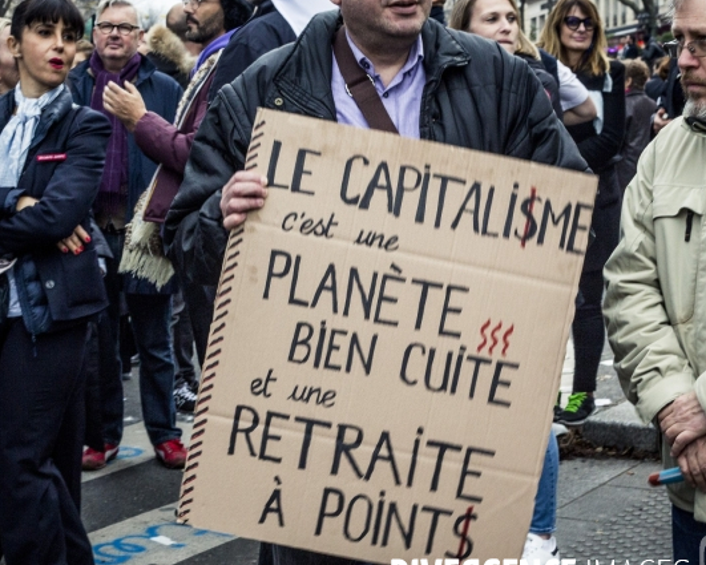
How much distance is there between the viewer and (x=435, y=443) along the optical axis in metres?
2.54

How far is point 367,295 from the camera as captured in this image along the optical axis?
2577mm

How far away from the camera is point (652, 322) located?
9.56 ft

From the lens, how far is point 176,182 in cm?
497

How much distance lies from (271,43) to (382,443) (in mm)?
2198

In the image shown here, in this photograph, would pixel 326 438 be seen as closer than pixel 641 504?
Yes

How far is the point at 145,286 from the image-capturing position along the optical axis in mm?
5921

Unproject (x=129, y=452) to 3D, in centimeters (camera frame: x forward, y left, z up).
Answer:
(633, 117, -89)

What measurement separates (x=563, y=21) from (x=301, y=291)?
3968mm

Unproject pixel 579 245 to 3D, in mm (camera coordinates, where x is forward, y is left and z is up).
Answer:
(2563, -477, 79)

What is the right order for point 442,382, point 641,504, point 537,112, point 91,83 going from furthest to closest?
point 91,83 → point 641,504 → point 537,112 → point 442,382

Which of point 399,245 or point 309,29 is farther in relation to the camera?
point 309,29

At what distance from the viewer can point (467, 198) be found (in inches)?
102

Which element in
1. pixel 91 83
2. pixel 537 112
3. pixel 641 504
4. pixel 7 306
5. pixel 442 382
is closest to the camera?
pixel 442 382

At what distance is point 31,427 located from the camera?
3896 mm

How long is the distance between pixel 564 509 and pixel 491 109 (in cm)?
258

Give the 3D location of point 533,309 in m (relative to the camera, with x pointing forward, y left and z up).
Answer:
(2.53, -0.38, -0.06)

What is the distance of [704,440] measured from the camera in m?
2.77

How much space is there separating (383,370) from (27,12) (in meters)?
2.34

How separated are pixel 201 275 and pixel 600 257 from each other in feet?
11.9

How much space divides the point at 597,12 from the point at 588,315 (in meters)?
1.54

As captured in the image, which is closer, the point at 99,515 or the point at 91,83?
the point at 99,515

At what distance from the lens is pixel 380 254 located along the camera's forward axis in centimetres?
259
